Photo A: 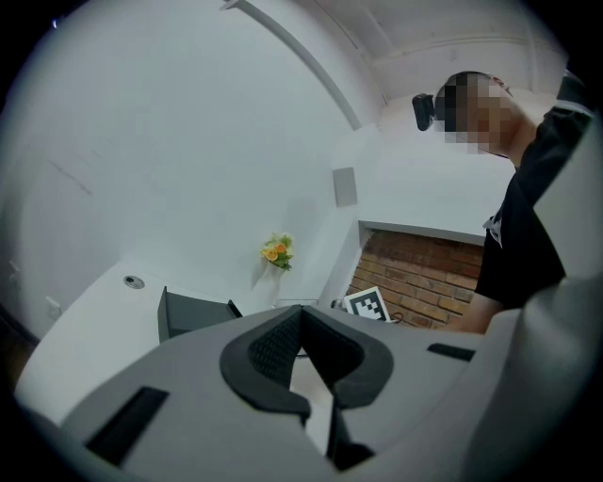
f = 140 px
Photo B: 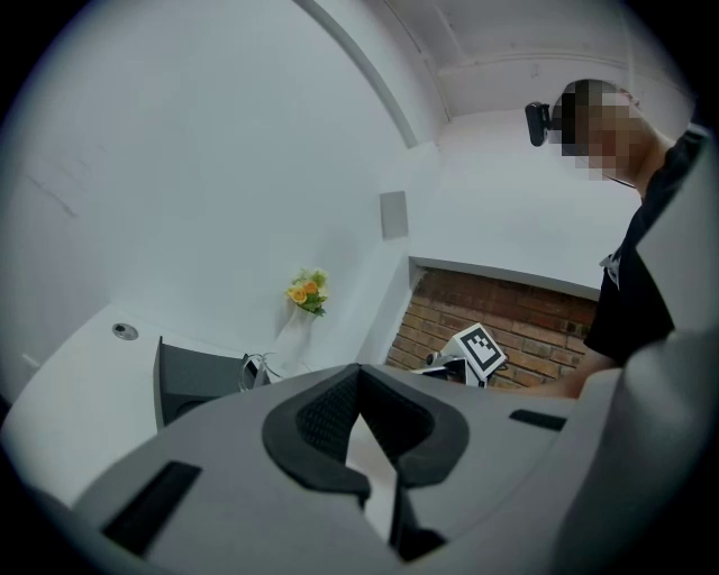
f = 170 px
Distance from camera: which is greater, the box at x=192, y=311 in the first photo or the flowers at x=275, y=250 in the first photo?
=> the flowers
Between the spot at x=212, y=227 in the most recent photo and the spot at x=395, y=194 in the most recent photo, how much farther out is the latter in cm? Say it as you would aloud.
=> thirty-four centimetres
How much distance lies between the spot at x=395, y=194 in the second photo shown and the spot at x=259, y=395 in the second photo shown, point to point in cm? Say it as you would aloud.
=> eighty-one centimetres
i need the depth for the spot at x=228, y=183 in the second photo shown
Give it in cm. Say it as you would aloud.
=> thirty-five centimetres
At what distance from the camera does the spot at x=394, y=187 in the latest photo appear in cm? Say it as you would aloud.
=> seventy-one centimetres
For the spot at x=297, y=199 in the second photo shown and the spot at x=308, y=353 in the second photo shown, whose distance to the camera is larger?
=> the spot at x=308, y=353 in the second photo shown
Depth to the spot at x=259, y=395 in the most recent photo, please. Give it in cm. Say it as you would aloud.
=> six centimetres
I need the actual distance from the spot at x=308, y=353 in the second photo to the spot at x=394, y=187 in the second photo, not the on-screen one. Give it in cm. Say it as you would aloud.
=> eighty-two centimetres
